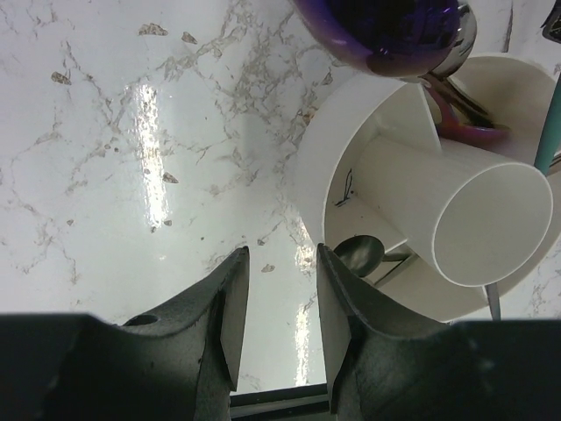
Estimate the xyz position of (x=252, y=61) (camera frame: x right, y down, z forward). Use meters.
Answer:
(-0.022, -0.096, 0.220)

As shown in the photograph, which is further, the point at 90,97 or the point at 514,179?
the point at 90,97

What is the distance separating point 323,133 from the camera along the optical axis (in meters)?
0.173

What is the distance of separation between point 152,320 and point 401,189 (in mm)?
141

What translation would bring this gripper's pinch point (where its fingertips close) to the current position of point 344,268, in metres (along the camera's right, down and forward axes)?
(0.021, 0.001, -0.033)

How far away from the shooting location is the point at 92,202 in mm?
234

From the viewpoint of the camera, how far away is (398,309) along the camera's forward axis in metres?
0.084

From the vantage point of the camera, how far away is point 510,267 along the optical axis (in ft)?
0.550

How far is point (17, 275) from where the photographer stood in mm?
243

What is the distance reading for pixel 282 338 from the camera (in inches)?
12.27

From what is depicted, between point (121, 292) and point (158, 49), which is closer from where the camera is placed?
point (158, 49)

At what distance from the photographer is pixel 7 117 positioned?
206mm

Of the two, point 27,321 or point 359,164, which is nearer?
point 27,321

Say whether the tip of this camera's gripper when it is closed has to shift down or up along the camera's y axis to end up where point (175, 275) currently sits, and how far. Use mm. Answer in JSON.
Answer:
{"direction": "down", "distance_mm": 31}

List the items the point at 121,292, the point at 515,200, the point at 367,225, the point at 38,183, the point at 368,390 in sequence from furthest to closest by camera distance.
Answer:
the point at 121,292 → the point at 38,183 → the point at 367,225 → the point at 515,200 → the point at 368,390

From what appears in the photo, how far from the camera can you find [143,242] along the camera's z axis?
0.826ft

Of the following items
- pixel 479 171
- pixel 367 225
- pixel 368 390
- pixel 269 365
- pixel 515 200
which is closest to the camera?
pixel 368 390

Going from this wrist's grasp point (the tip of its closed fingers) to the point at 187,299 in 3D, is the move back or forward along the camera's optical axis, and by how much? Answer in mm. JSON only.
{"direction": "back", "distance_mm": 61}

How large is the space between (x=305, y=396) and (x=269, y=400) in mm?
37

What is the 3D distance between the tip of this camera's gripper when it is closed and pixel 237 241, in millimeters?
122

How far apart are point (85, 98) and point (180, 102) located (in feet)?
0.185

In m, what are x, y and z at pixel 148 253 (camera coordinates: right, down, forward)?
(-0.102, 0.031, 0.256)

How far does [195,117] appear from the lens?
0.226 metres

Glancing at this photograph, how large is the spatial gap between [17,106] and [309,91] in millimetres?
181

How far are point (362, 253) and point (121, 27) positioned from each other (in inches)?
7.40

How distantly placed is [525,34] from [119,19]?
276 millimetres

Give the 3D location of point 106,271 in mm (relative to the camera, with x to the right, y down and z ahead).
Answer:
(-134, 45, 255)
